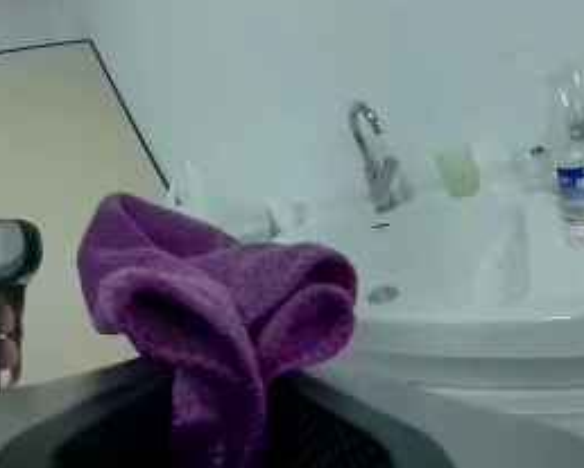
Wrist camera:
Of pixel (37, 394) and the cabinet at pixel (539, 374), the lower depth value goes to pixel (37, 394).
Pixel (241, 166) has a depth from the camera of 42.4 in.
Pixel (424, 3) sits 24.0 in from the camera.
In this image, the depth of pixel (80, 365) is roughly 38.7 in.
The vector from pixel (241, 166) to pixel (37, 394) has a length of 41.3 in.
